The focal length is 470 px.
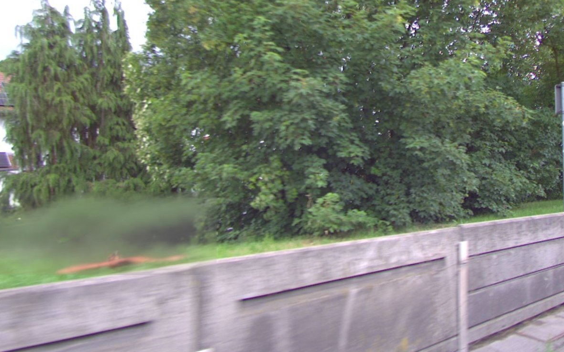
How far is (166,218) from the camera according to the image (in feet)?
53.4

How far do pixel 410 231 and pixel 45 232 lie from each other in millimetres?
10292

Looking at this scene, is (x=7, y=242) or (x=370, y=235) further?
(x=7, y=242)

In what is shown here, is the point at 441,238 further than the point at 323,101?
Yes

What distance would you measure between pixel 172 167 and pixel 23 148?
8305mm

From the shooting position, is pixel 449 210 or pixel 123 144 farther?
pixel 123 144

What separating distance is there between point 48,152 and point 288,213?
11453mm

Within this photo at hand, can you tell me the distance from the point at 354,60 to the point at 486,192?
17.2 feet

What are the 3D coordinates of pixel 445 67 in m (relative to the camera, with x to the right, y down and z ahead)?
(2.45, -1.57, 6.96)

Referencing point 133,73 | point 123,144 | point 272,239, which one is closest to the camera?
point 272,239

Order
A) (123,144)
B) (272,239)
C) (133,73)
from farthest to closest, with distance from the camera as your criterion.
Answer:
1. (123,144)
2. (133,73)
3. (272,239)

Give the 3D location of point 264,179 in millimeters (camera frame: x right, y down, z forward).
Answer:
(-278, 51, 7959)

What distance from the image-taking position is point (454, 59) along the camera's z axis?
8155mm

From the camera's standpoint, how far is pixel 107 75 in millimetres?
18957

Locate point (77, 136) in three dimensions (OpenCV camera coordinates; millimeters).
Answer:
(-8071, -1508, 19310)

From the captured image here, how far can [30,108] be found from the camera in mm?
16331

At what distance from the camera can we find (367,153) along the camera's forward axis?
316 inches

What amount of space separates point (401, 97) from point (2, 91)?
45.8 ft

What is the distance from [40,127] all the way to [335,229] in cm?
1357

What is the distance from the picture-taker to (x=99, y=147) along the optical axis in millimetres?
19085

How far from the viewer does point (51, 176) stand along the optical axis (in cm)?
1701

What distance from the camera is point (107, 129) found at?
1898 centimetres

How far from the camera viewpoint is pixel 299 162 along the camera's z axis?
8.13m
